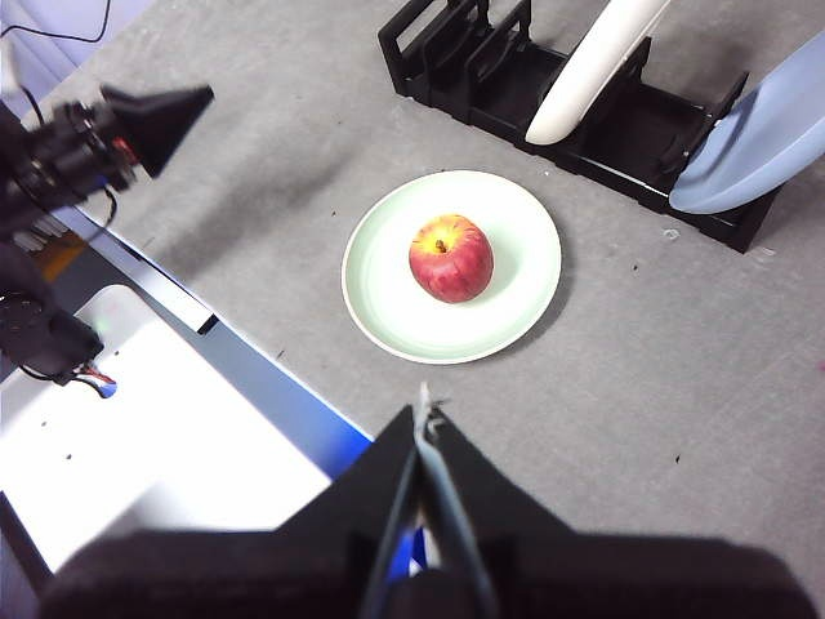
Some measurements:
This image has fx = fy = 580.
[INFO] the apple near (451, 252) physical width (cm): 7
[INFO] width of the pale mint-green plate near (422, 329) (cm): 20
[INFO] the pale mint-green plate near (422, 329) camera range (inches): 20
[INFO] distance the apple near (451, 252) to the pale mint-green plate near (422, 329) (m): 0.08
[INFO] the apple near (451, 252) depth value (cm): 47
